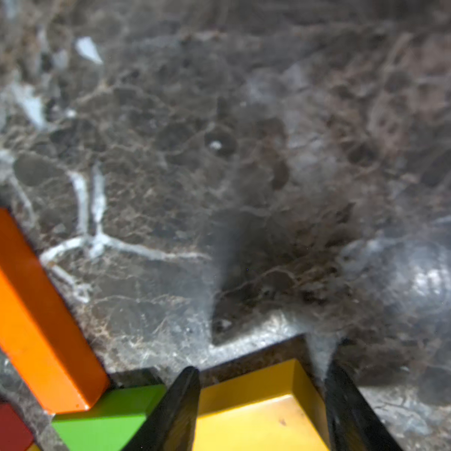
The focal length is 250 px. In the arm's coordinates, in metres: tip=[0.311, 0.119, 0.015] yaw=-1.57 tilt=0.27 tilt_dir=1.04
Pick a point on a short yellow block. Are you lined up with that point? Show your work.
Short yellow block: at (255, 413)
Going straight down, the gripper lands at: (262, 374)
Gap right in the picture ≈ 0.000 m
Gap up in the picture ≈ -0.008 m
Picture right, in the arm's axes = (cos(yaw), sin(yaw)) = (cos(-1.57), sin(-1.57)) = (0.001, -1.000)
Picture up, in the arm's axes = (-sin(yaw), cos(yaw)) = (1.000, 0.001)
Move = gap right × picture right + gap up × picture up = 0.000 × (0.001, -1.000) + (-0.008) × (1.000, 0.001) = (-0.008, 0.000) m
Goal = tip + move = (0.311, 0.119) + (-0.008, 0.000) = (0.303, 0.119) m
Length of the move = √((-0.008)² + 0.000²) = 0.008 m
Lined up (within 0.02 m)? 0.008 < 0.02, so yes
